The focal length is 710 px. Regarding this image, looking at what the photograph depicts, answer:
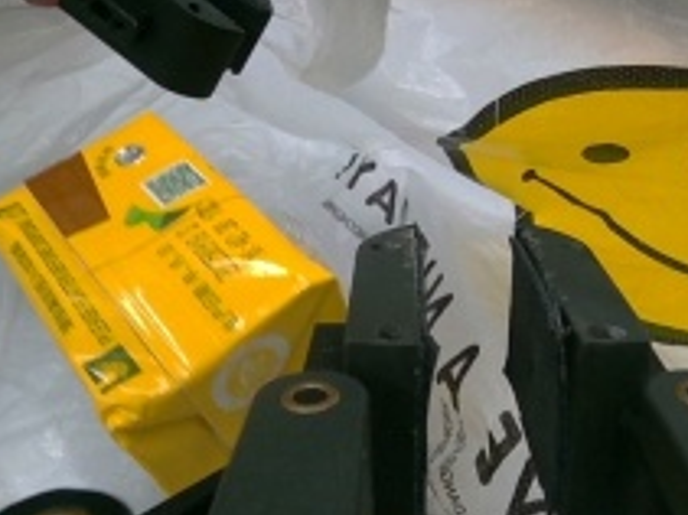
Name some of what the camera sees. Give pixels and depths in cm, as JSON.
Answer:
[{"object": "carton", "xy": [158, 281], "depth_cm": 11.6}]

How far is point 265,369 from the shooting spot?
0.376ft

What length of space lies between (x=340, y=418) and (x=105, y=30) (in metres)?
0.137

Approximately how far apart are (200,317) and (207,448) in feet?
0.063

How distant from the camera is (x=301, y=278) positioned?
0.112 meters

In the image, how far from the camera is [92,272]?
4.70 inches

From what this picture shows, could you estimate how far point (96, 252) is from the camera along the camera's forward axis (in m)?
0.123

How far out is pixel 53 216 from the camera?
0.131 meters

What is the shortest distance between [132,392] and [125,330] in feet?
0.036

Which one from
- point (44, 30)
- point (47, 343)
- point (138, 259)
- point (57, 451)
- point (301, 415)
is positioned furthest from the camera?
point (44, 30)

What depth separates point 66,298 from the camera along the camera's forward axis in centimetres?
11.7

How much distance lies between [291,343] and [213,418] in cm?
1.7

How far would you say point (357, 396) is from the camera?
0.070 metres

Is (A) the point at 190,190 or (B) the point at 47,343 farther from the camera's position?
(B) the point at 47,343

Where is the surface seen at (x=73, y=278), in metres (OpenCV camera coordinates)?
(-0.043, 0.003, 0.119)

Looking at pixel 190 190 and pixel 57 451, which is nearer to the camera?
pixel 190 190

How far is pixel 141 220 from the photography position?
126mm

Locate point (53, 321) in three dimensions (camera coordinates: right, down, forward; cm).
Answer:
(-4.4, 1.0, 11.4)
